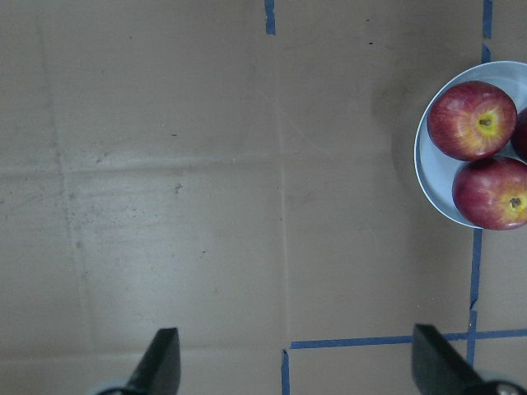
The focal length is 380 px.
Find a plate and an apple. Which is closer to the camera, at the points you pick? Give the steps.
Plate: pixel (436, 169), depth ~ 43.3 cm
Apple: pixel (471, 121), depth ~ 36.1 cm
Depths: 36.1 < 43.3
Closer: apple
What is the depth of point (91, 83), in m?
0.422
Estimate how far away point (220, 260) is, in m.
0.460
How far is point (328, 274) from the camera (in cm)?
46.4
